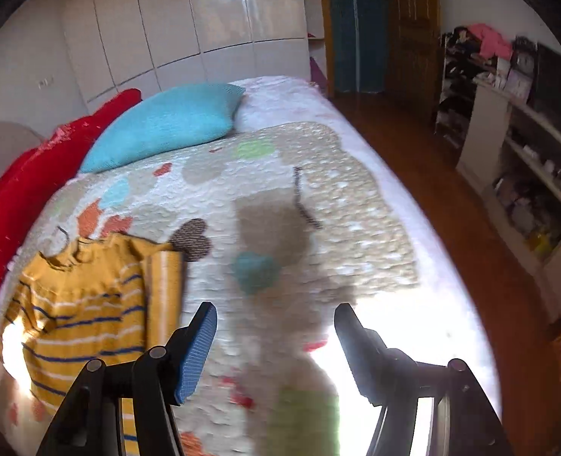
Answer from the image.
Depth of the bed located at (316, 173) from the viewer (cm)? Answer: 33.4 cm, roughly.
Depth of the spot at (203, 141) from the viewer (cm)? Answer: 45.8 cm, roughly.
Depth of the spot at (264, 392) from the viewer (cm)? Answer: 16.1 cm, roughly.
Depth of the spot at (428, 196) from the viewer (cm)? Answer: 108.6 cm, roughly.
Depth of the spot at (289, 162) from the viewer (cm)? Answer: 36.3 cm, roughly.
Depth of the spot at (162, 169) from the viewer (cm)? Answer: 42.1 cm, roughly.
